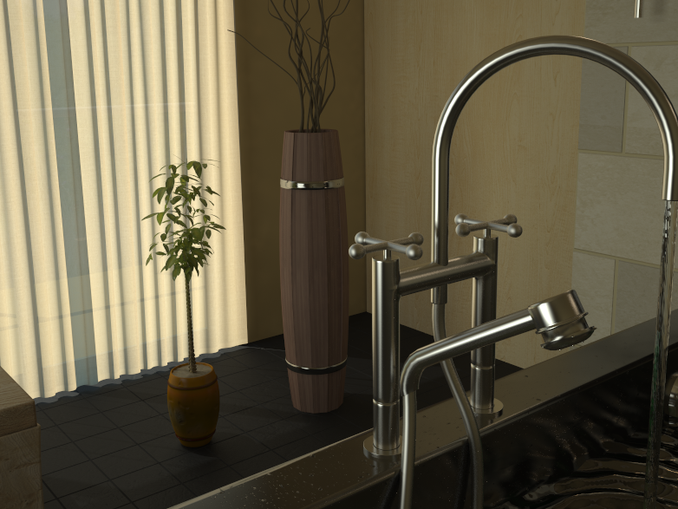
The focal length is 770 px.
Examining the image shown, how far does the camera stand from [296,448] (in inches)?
96.8

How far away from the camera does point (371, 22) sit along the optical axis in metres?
3.44

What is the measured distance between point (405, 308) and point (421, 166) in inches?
26.7

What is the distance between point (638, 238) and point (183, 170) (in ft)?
5.59

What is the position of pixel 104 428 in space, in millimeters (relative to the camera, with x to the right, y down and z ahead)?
(-790, 586, 2618)

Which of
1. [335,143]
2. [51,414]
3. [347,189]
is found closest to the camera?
[335,143]

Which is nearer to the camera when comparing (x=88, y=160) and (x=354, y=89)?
(x=88, y=160)

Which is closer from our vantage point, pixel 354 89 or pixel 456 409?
pixel 456 409

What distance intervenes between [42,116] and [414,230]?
5.29ft

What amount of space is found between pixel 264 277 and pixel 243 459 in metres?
1.12

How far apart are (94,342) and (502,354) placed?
1.60 m

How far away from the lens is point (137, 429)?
8.56 ft

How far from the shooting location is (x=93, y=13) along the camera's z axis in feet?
8.79

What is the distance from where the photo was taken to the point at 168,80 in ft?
9.49

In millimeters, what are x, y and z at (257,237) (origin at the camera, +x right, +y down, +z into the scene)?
(-354, -76, 3330)

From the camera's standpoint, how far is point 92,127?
9.09 feet

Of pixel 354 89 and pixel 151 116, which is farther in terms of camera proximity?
pixel 354 89

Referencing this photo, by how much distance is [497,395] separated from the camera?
102 centimetres

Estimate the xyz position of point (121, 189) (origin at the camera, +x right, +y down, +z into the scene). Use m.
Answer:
(-0.81, -0.24, 2.86)

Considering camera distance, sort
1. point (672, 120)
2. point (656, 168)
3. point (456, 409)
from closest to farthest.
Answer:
1. point (672, 120)
2. point (456, 409)
3. point (656, 168)

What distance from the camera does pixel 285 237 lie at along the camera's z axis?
2.58m

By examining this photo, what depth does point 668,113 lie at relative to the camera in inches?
29.1

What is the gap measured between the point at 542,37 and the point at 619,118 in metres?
1.55
